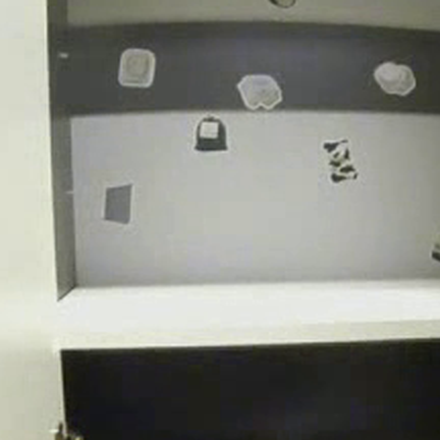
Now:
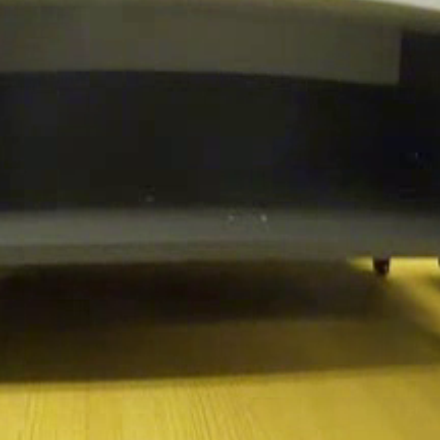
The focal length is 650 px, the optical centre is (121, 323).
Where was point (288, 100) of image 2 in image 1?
[395, 360]
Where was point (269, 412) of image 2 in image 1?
out of view
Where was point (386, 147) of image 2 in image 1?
out of view
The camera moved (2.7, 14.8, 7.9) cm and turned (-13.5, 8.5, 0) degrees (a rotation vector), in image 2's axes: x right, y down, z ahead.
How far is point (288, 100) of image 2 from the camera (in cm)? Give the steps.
In image 1: (395, 360)
Lens distortion: too large to triangulate
Depth by eye ≈ 63.5 cm
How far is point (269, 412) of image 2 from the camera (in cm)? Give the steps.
In image 1: out of view, so can't triangulate
Depth by eye ≈ 44.6 cm
